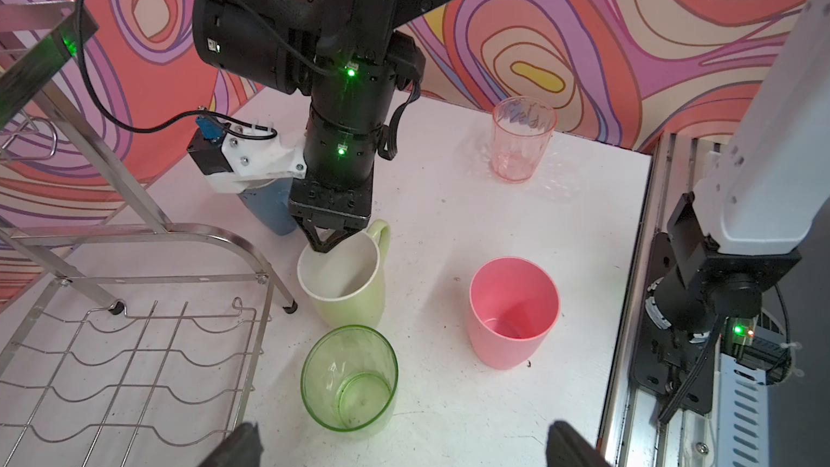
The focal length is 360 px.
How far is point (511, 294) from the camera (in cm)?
38.0
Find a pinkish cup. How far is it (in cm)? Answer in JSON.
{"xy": [513, 294], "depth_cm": 37.9}
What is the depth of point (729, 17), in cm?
44.9
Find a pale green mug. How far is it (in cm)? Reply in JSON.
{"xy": [354, 303], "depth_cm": 33.8}
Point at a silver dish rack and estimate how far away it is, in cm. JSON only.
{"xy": [109, 398], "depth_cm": 40.3}
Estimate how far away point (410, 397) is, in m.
0.381
